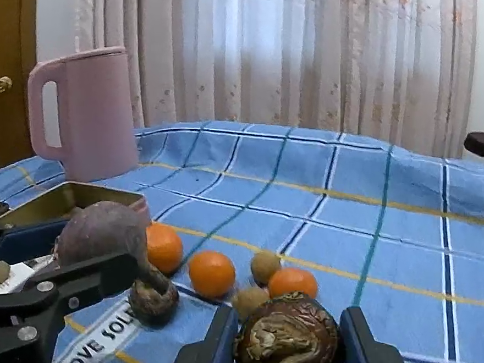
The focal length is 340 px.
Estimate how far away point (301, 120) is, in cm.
149.8
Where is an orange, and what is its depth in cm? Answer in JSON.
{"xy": [213, 275], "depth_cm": 24.8}
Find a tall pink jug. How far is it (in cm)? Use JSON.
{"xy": [94, 99], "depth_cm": 44.0}
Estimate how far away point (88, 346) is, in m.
0.198
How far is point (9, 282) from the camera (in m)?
0.245
